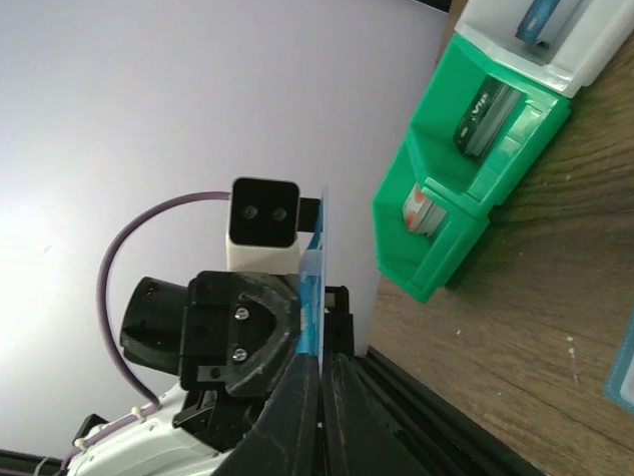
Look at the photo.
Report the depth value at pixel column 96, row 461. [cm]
~38.5 centimeters
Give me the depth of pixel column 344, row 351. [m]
~0.246 meters
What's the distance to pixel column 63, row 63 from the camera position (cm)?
~66.8 centimeters
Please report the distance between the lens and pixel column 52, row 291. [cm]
~66.2 centimeters
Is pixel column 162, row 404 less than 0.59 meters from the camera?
yes
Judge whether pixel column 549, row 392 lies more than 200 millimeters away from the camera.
yes
